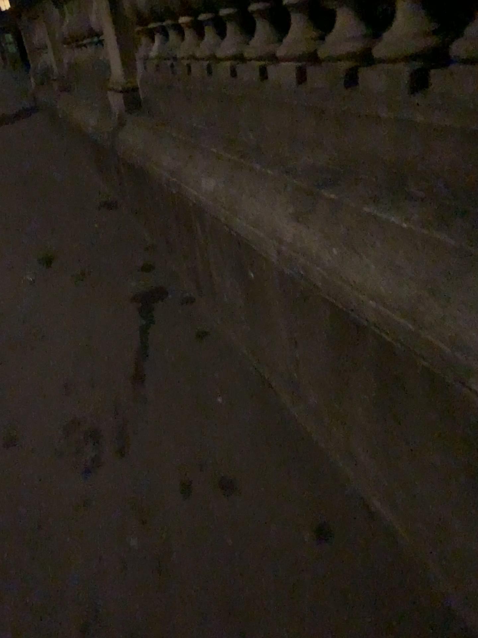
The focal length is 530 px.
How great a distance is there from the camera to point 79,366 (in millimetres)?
2188

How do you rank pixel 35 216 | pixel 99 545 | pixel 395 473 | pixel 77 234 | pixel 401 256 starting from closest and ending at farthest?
pixel 401 256 < pixel 395 473 < pixel 99 545 < pixel 77 234 < pixel 35 216

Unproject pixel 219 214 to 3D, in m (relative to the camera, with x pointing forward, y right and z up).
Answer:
(1.85, -0.07, 0.34)

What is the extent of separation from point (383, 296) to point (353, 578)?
0.70 meters

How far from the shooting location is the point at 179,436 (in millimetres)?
1766

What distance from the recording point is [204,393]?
193 centimetres

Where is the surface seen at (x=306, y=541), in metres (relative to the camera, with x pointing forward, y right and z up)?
(1.38, 0.18, -0.60)

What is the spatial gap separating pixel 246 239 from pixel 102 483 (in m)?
0.88

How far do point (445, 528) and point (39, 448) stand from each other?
51.7 inches

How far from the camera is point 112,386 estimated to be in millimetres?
2043

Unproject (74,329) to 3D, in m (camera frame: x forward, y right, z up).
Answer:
(2.45, -0.76, -0.08)

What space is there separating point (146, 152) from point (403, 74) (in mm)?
1727

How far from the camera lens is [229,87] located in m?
2.02

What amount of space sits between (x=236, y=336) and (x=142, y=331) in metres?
0.52

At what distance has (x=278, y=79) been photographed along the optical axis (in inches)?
65.0

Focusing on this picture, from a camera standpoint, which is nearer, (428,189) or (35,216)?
(428,189)

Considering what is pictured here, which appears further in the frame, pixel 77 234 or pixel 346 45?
pixel 77 234

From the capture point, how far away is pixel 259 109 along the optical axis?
5.90ft

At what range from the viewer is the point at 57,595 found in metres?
1.35

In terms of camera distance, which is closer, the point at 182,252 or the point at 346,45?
the point at 346,45

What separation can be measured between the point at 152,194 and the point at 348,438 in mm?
1777

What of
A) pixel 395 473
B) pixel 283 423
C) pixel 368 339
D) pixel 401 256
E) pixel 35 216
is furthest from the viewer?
pixel 35 216

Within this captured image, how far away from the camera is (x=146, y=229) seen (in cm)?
298
